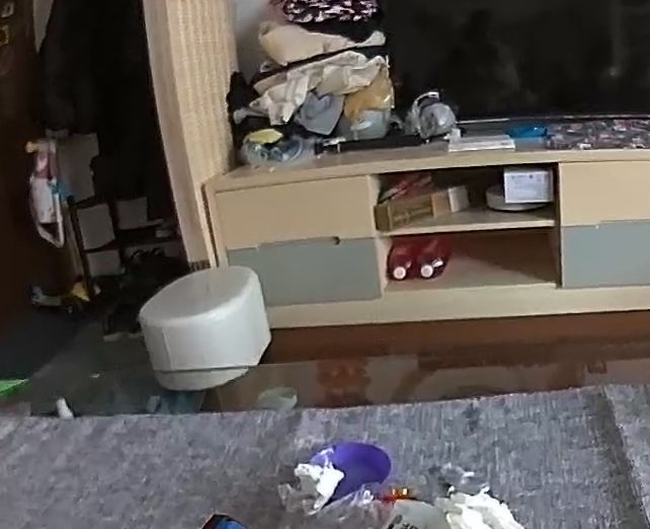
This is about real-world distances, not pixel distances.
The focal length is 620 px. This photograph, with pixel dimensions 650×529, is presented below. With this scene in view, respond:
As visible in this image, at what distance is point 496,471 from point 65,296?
229.2 centimetres

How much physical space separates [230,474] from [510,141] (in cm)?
139.5

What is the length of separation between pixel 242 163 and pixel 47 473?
1.511 metres

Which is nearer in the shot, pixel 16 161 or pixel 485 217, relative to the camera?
pixel 485 217

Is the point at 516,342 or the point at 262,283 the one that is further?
the point at 262,283

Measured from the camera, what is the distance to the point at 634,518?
39.3 centimetres

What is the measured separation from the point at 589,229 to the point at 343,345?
0.749 m

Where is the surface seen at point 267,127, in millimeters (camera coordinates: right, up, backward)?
(-196, 436, -1973)

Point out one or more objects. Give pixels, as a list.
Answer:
- bowl (351, 466)

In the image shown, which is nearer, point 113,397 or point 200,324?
point 113,397

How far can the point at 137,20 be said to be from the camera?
6.792 feet

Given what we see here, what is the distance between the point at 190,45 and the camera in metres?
1.775

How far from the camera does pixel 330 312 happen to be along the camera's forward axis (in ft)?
6.040

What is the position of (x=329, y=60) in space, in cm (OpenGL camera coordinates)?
(-1.2, 63.7, -189.7)

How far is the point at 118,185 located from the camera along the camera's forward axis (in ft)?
7.422

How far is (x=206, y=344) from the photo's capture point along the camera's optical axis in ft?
4.835

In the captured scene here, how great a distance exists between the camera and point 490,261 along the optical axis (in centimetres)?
184.1

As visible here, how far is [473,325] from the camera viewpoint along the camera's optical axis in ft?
5.609
